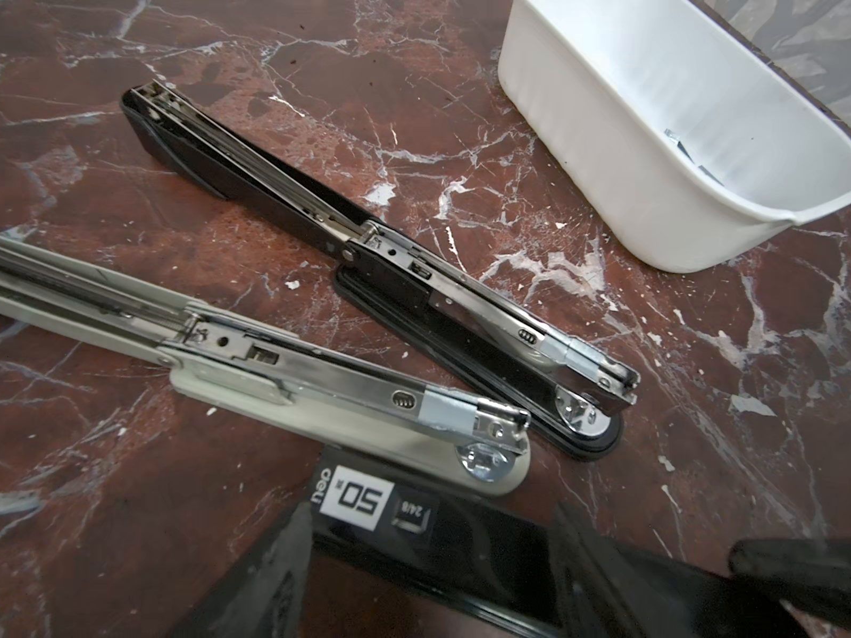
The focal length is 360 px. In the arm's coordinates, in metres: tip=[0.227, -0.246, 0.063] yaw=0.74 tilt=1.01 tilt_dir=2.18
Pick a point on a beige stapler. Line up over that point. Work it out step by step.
Beige stapler: pixel (307, 387)
Where the gripper would land: (416, 526)
Gap right in the image ≈ -0.039 m
Gap up in the image ≈ 0.044 m
Image right, in the arm's axes = (cos(yaw), sin(yaw)) = (cos(0.74), sin(0.74)) = (0.738, 0.674)
Image up, in the arm's axes = (-sin(yaw), cos(yaw)) = (-0.674, 0.738)
Move = gap right × image right + gap up × image up = -0.039 × (0.738, 0.674) + 0.044 × (-0.674, 0.738) = (-0.058, 0.006) m
Goal = tip + move = (0.227, -0.246) + (-0.058, 0.006) = (0.169, -0.240) m
Distance to move = √((-0.058)² + 0.006²) = 0.058 m
Lined up before the move (within 0.02 m)? 0.058 ≥ 0.02, so no
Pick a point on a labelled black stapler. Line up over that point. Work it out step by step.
Labelled black stapler: pixel (356, 495)
Where the gripper would land: (416, 526)
Gap right in the image ≈ -0.018 m
Gap up in the image ≈ 0.008 m
Image right, in the arm's axes = (cos(yaw), sin(yaw)) = (cos(0.74), sin(0.74)) = (0.738, 0.674)
Image up, in the arm's axes = (-sin(yaw), cos(yaw)) = (-0.674, 0.738)
Move = gap right × image right + gap up × image up = -0.018 × (0.738, 0.674) + 0.008 × (-0.674, 0.738) = (-0.019, -0.006) m
Goal = tip + move = (0.227, -0.246) + (-0.019, -0.006) = (0.208, -0.252) m
Distance to move = √((-0.019)² + (-0.006)²) = 0.01992 m
Lined up before the move (within 0.02 m)? 0.01992 < 0.02, so yes
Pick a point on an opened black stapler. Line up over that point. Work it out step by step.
Opened black stapler: pixel (472, 309)
Where the gripper would land: (416, 526)
Gap right in the image ≈ 0.026 m
Gap up in the image ≈ 0.080 m
Image right, in the arm's axes = (cos(yaw), sin(yaw)) = (cos(0.74), sin(0.74)) = (0.738, 0.674)
Image up, in the arm's axes = (-sin(yaw), cos(yaw)) = (-0.674, 0.738)
Move = gap right × image right + gap up × image up = 0.026 × (0.738, 0.674) + 0.080 × (-0.674, 0.738) = (-0.035, 0.077) m
Goal = tip + move = (0.227, -0.246) + (-0.035, 0.077) = (0.192, -0.169) m
Distance to move = √((-0.035)² + 0.077²) = 0.085 m
Lined up before the move (within 0.02 m)? 0.085 ≥ 0.02, so no
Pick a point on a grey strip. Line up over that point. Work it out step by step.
Grey strip: pixel (448, 413)
Where the gripper would land: (416, 526)
Gap right in the image ≈ 0.014 m
Gap up in the image ≈ 0.036 m
Image right, in the arm's axes = (cos(yaw), sin(yaw)) = (cos(0.74), sin(0.74)) = (0.738, 0.674)
Image up, in the arm's axes = (-sin(yaw), cos(yaw)) = (-0.674, 0.738)
Move = gap right × image right + gap up × image up = 0.014 × (0.738, 0.674) + 0.036 × (-0.674, 0.738) = (-0.014, 0.036) m
Goal = tip + move = (0.227, -0.246) + (-0.014, 0.036) = (0.213, -0.210) m
Distance to move = √((-0.014)² + 0.036²) = 0.039 m
Lined up before the move (within 0.02 m)? 0.039 ≥ 0.02, so no
